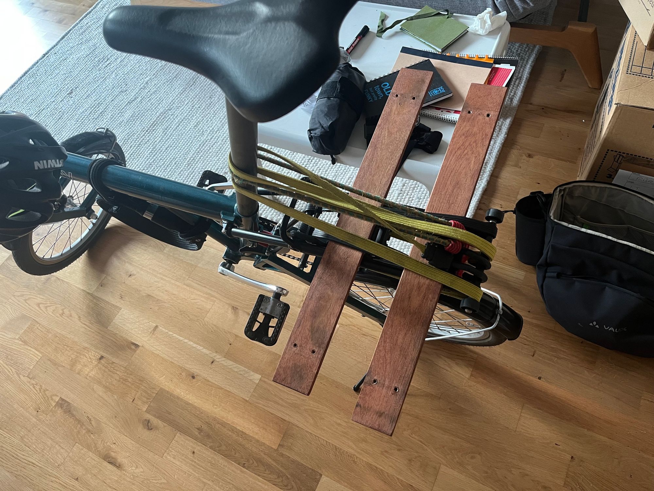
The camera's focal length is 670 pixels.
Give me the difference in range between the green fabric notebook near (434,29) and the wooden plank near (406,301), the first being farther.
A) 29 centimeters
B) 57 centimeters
B)
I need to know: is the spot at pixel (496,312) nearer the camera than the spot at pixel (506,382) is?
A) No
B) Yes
B)
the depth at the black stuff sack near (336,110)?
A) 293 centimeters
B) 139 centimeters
B)
